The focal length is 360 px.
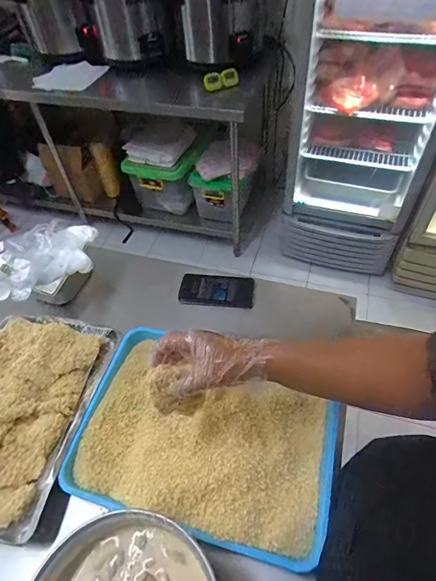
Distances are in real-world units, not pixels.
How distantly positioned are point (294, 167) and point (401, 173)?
17.19 inches

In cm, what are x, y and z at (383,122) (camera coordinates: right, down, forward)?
(62.3, -63.2, 136.6)

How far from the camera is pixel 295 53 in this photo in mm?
1358

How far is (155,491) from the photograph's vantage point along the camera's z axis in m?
0.537

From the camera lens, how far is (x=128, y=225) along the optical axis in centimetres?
209.5

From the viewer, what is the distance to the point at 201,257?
6.881ft

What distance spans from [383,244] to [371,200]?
0.679 feet

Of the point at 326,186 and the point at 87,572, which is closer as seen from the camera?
the point at 87,572

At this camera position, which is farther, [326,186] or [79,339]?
[326,186]

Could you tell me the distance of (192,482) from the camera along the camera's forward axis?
0.538 meters

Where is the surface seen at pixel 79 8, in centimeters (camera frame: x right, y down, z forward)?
(-56.6, -115.8, 148.9)

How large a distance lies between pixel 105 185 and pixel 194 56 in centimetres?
80.5

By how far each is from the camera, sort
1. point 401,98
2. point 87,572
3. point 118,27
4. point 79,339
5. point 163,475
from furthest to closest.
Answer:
1. point 118,27
2. point 401,98
3. point 79,339
4. point 163,475
5. point 87,572

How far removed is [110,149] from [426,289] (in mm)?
1684

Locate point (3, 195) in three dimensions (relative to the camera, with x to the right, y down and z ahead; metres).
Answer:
(-1.254, -0.558, 2.123)

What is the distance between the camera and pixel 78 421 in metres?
0.618

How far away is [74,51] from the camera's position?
5.448 feet

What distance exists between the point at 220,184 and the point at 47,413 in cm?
133.0

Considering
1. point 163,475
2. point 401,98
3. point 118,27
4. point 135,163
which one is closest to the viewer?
point 163,475

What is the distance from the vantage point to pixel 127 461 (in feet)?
1.941

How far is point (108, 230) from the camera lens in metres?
2.109

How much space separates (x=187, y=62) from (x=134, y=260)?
1.072 meters

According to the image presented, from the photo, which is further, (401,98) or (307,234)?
(307,234)
